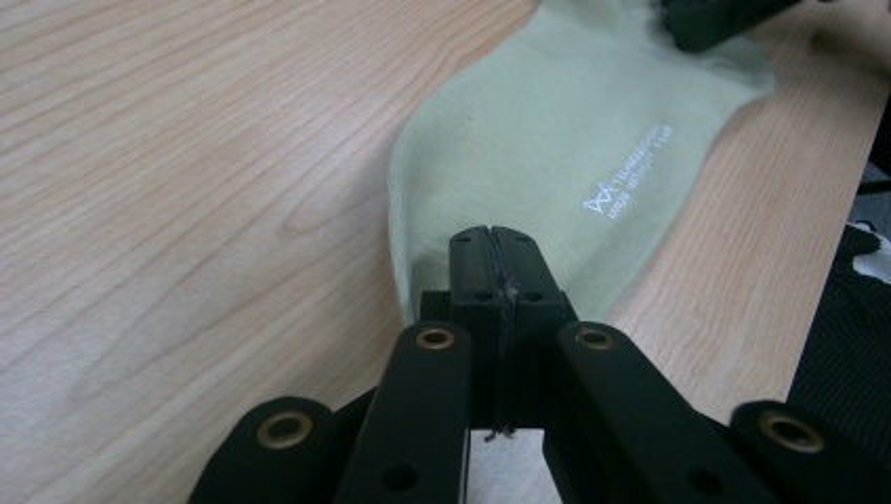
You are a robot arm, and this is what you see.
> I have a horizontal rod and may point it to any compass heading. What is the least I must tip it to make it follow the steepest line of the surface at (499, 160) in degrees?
2 degrees
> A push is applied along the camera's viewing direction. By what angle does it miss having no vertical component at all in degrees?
61 degrees
